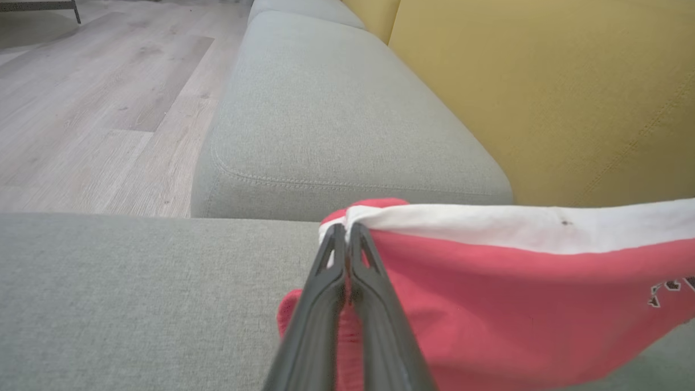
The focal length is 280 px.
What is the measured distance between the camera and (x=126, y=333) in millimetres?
169

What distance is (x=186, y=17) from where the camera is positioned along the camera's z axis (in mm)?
2077

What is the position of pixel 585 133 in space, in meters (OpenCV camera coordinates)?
(0.391, -0.103, 0.450)

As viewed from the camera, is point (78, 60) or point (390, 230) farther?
point (78, 60)

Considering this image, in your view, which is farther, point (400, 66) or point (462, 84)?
point (400, 66)

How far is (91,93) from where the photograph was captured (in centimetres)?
104.2

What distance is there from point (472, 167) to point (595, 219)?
37.7 centimetres

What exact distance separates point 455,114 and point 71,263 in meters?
0.81

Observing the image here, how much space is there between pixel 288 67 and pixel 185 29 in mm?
1734

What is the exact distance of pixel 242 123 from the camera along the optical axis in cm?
44.5

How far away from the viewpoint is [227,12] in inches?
97.24

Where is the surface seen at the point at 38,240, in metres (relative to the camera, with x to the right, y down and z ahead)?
(-0.251, 0.036, 0.211)

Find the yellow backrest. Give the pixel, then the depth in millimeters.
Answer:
(551, 93), 512 millimeters

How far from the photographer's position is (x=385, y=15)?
1313 mm

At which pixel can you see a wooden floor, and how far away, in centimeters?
(66, 104), 95.6 centimeters

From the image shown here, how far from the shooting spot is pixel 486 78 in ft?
2.21

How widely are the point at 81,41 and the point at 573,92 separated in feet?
6.83

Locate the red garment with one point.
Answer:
(494, 310)

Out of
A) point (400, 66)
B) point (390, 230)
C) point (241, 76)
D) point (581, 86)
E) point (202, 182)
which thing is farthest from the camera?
point (400, 66)

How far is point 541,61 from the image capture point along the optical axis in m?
0.54
